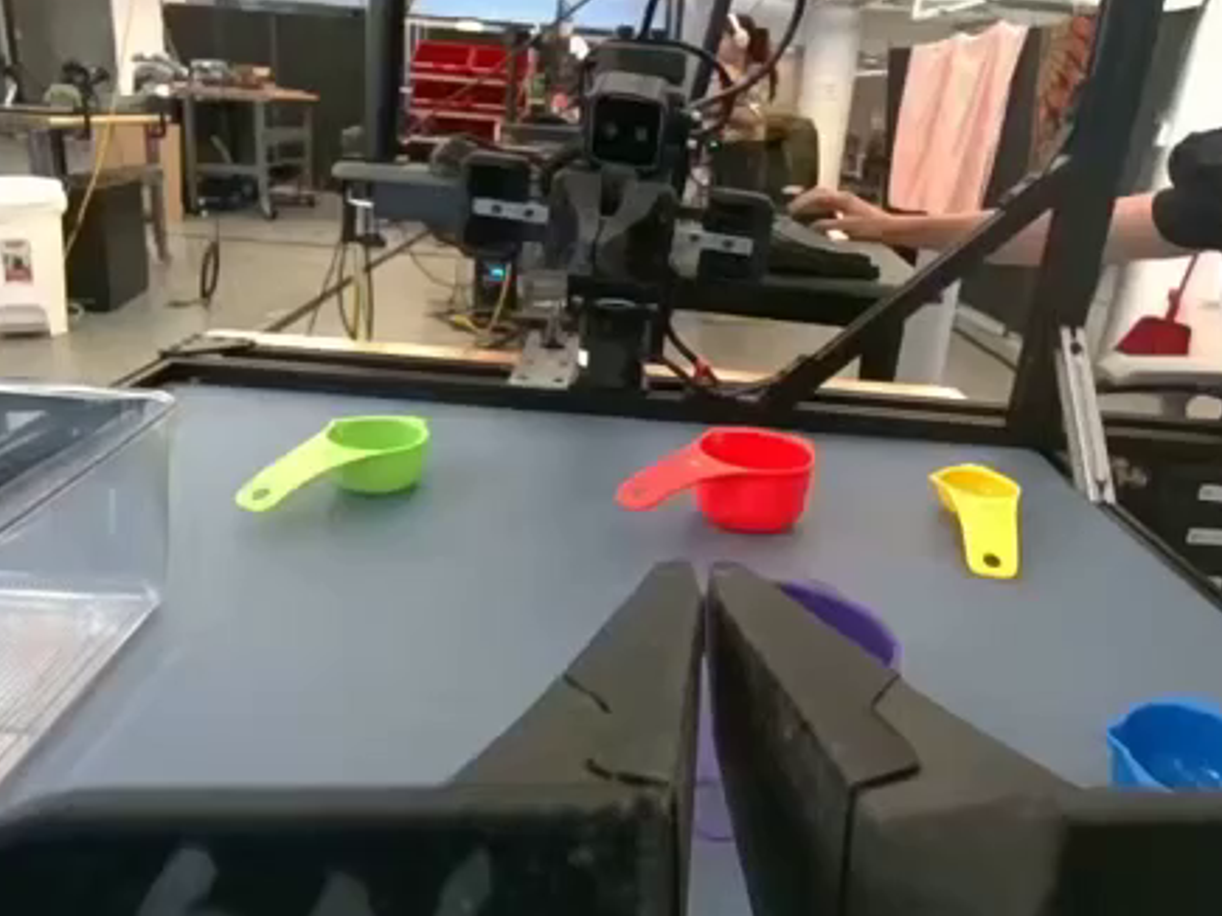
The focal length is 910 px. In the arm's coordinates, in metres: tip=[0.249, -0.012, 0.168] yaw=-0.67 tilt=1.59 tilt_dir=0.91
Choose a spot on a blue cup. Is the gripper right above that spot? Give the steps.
Blue cup: at (1184, 746)
Where the gripper would land: below the picture
Error right in the picture ≈ 0.233 m
Error up in the picture ≈ 0.209 m
Picture right, in the arm's axes = (cos(yaw), sin(yaw)) = (cos(-0.67), sin(-0.67)) = (0.784, -0.621)
Picture up, in the arm's axes = (-sin(yaw), cos(yaw)) = (0.621, 0.784)
Move = error right × picture right + error up × picture up = 0.233 × (0.784, -0.621) + 0.209 × (0.621, 0.784) = (0.312, 0.019) m
New position = tip + move = (0.249, -0.012) + (0.312, 0.019) = (0.561, 0.007) m
Distance to move = √(0.312² + 0.019²) = 0.313 m
Lined up (within 0.02 m)? 0.313 ≥ 0.02, so no
